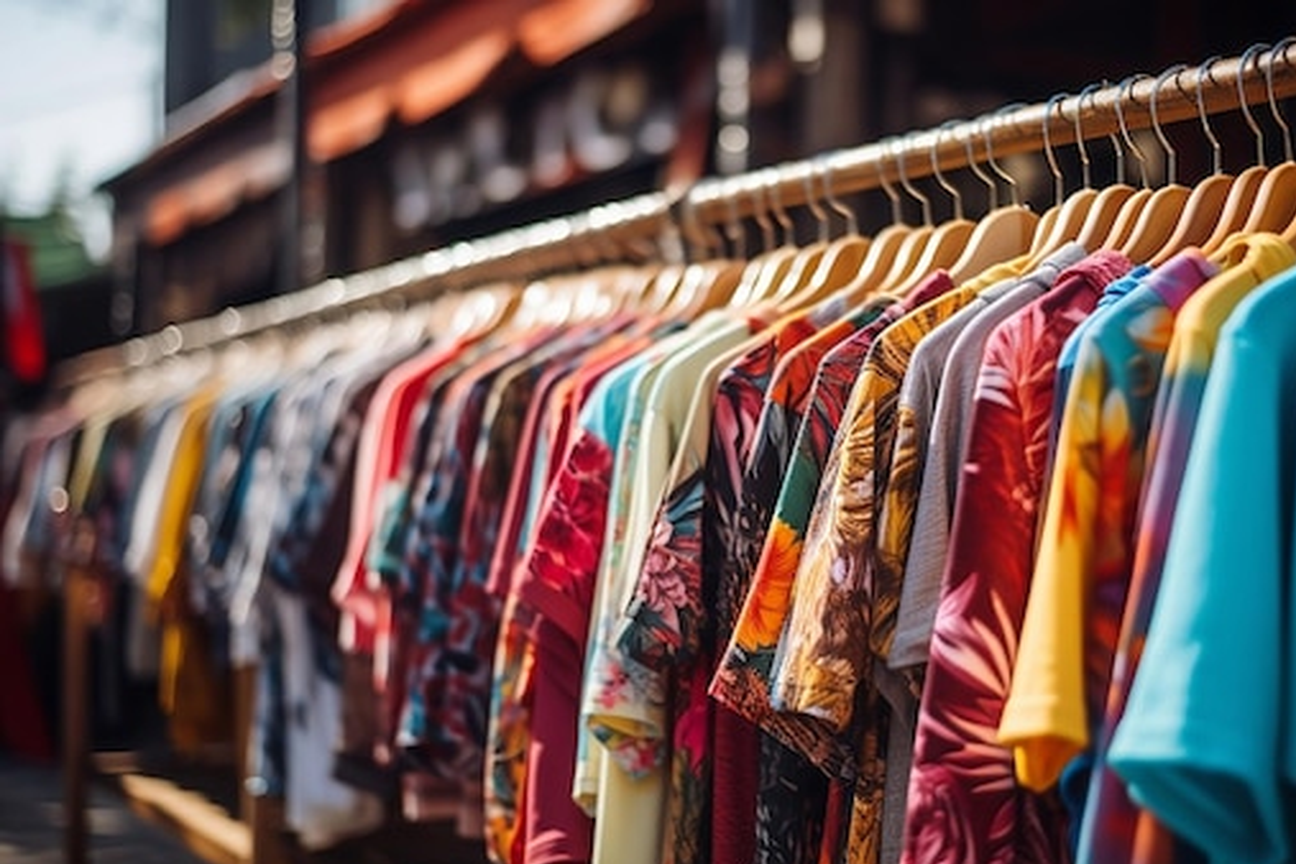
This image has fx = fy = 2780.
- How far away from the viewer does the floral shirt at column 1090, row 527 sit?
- 184.5 cm.
